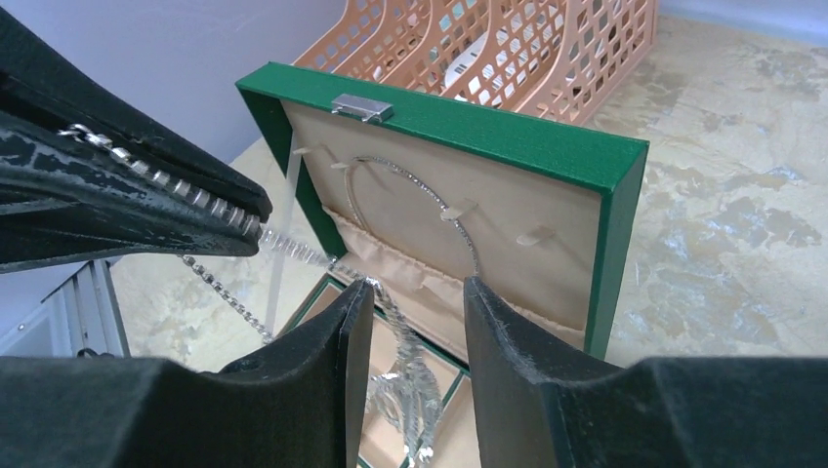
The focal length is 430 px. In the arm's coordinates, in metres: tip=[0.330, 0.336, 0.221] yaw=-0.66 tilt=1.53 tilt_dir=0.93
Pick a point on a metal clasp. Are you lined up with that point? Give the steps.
Metal clasp: at (361, 107)
Spot straight below the gripper: (524, 418)
Gap right in the picture: about -0.017 m
Gap up in the picture: about 0.079 m
Picture right, in the arm's axes = (cos(yaw), sin(yaw)) = (cos(-0.66), sin(-0.66)) = (0.790, -0.613)
Picture up, in the arm's axes = (-sin(yaw), cos(yaw)) = (0.613, 0.790)
Move = gap right * picture right + gap up * picture up = -0.017 * (0.790, -0.613) + 0.079 * (0.613, 0.790) = (0.035, 0.073) m
Target = tip + move = (0.330, 0.336) + (0.035, 0.073) = (0.365, 0.409) m
Length of the move = sqrt(0.035^2 + 0.073^2) = 0.081 m
Lined up (within 0.02 m)? 0.081 >= 0.02, so no
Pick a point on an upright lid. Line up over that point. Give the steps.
Upright lid: at (547, 146)
Spot straight below the gripper: (524, 418)
Gap right in the picture: about 0.054 m
Gap up in the picture: about 0.037 m
Picture right, in the arm's axes = (cos(yaw), sin(yaw)) = (cos(-0.66), sin(-0.66)) = (0.790, -0.613)
Picture up, in the arm's axes = (-sin(yaw), cos(yaw)) = (0.613, 0.790)
Move = gap right * picture right + gap up * picture up = 0.054 * (0.790, -0.613) + 0.037 * (0.613, 0.790) = (0.065, -0.004) m
Target = tip + move = (0.330, 0.336) + (0.065, -0.004) = (0.395, 0.332) m
Length of the move = sqrt(0.065^2 + (-0.004)^2) = 0.065 m
Lined up to begin with (within 0.02 m)? 0.065 >= 0.02, so no
